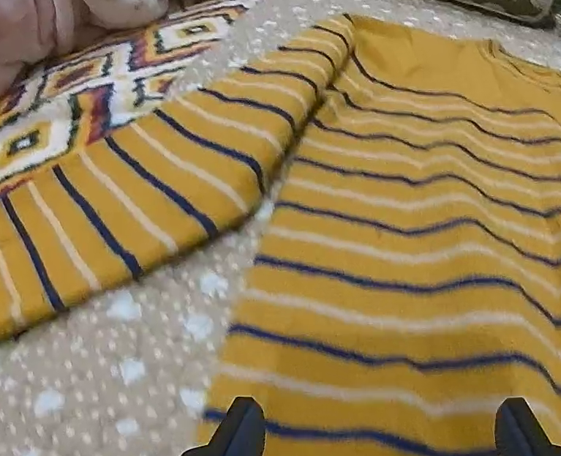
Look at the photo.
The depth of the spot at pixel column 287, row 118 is 10 inches.
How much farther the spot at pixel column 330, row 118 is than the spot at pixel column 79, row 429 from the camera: 6 inches.
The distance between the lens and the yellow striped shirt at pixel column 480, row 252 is 8 inches.
